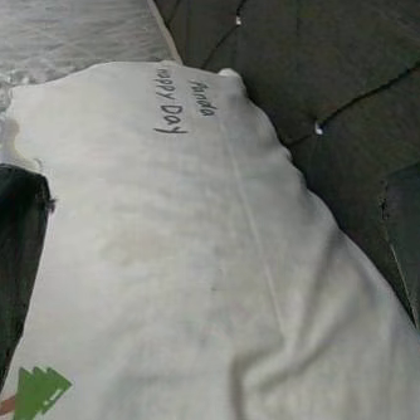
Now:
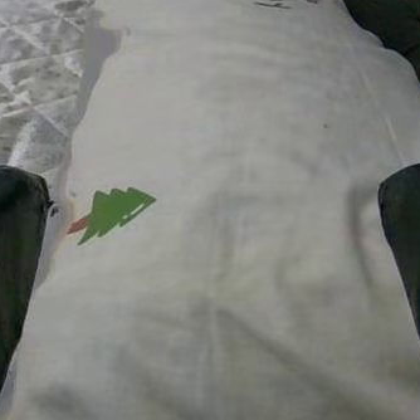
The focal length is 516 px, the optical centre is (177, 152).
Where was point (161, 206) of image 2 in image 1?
[76, 391]
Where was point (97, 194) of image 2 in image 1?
[21, 371]
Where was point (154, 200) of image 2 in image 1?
[69, 385]
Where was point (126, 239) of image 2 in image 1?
out of view
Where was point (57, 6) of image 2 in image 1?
out of view
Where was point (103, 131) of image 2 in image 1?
hidden
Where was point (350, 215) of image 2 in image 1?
[233, 387]
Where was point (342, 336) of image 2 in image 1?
out of view
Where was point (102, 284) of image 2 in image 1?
out of view
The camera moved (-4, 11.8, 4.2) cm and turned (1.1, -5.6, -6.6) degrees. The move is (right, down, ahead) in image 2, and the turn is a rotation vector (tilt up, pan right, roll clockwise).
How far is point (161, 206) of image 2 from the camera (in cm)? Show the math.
In image 1: (76, 391)
Lens distortion: small
Without the rotation = (76, 391) rotated by (-1.1, 5.6, 6.6) degrees = (100, 389)
Shift in y = 389 - 206 = 183 px
Pixels from centre = 389 - 152 = 237 px
Depth = (focal length · move down - pixels from centre · move ahead) / shift = (516 · 11.8 - 237 · 4.2) / 183 = (6088.8 - 995.4) / 183 = 5093.4 / 183 = 27.8 cm
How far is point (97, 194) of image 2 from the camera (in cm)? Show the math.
In image 1: (21, 371)
Lens distortion: small
Without the rotation = (21, 371) rotated by (-1.1, 5.6, 6.6) degrees = (50, 361)
Shift in y = 361 - 194 = 167 px
Pixels from centre = 361 - 152 = 209 px
Depth = (focal length · move down - pixels from centre · move ahead) / shift = (516 · 11.8 - 209 · 4.2) / 167 = (6088.8 - 877.8) / 167 = 5211 / 167 = 31.2 cm
